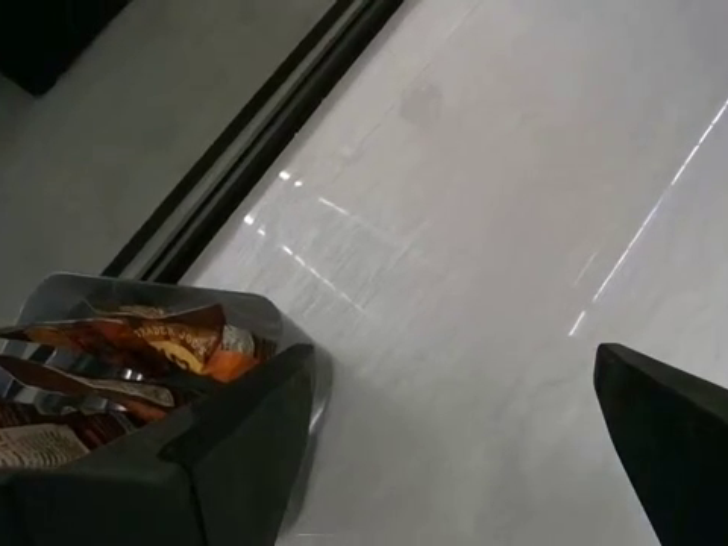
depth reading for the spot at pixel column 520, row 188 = 33 centimetres
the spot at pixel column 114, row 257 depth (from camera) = 171 centimetres
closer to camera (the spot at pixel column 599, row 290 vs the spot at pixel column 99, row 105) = The spot at pixel column 599, row 290
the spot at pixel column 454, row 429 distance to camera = 29 centimetres
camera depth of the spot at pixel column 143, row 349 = 31 centimetres
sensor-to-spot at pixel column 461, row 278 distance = 32 centimetres
